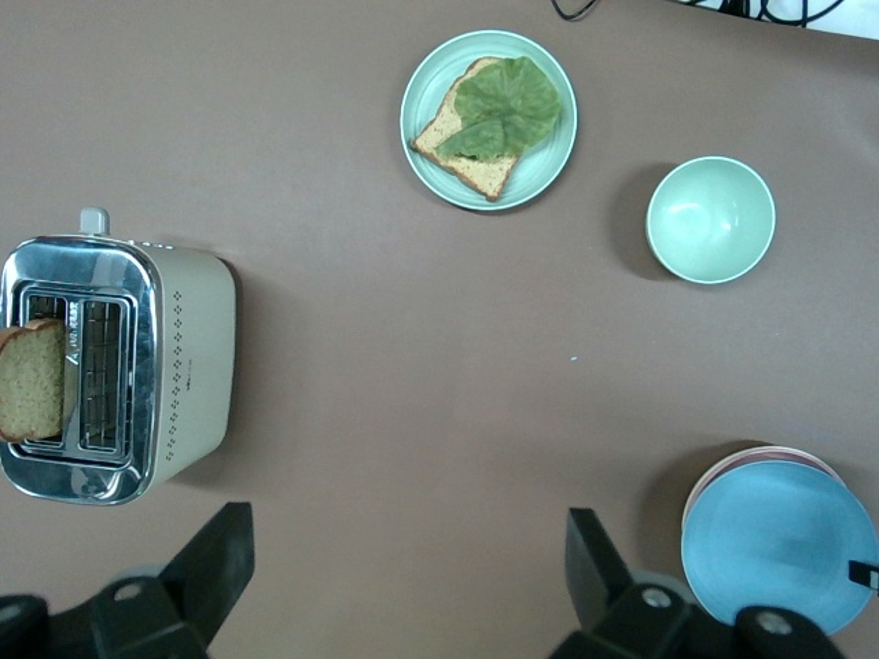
**need to line up on the toaster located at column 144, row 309, how much each way
Tell me briefly.**
Shift it 10.2 inches to the left and 2.3 inches up.

**tcp to the toaster along the approach axis, how far
Tell me briefly.**
Still 12.6 inches.

